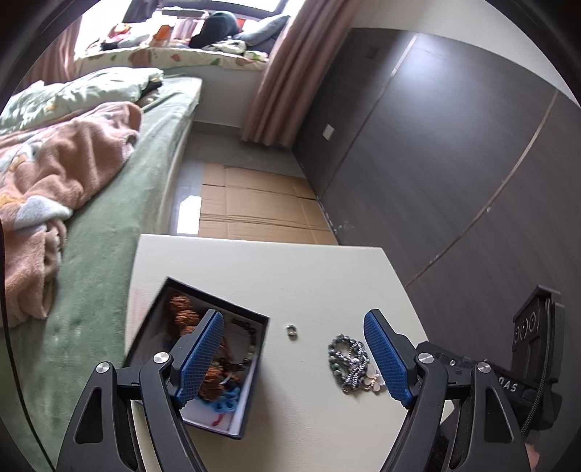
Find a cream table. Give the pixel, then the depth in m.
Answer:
[298,269], 0.325 m

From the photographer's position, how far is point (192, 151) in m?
1.20

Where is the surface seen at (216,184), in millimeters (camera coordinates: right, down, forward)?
(-396, -352, 1081)

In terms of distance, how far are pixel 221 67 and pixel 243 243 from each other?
4.816ft

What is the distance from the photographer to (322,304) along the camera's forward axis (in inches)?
11.83

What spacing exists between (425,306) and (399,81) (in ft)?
3.17

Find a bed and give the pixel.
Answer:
[109,203]

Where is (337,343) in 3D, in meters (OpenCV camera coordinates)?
(0.057, 0.116, 0.267)

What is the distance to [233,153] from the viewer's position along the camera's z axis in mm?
1349

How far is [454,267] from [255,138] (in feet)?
4.71

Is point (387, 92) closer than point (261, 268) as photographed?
No

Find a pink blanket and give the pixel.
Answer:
[47, 174]

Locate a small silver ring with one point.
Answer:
(291, 330)

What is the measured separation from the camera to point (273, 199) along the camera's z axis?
1.17m

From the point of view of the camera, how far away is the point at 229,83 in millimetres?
1156

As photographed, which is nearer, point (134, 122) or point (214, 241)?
point (214, 241)

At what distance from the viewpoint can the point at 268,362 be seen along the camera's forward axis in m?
0.22

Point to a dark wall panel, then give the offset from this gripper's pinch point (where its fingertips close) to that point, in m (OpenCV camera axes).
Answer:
(454, 153), offset (0.541, -0.367, 0.416)

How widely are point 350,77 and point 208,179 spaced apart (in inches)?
40.61

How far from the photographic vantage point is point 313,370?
0.23 m

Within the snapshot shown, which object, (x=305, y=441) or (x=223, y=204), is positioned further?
(x=223, y=204)

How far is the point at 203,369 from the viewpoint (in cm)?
8.1

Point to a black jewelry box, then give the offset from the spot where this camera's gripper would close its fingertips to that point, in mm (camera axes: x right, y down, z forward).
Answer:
(254,320), offset (-34, 26, 63)
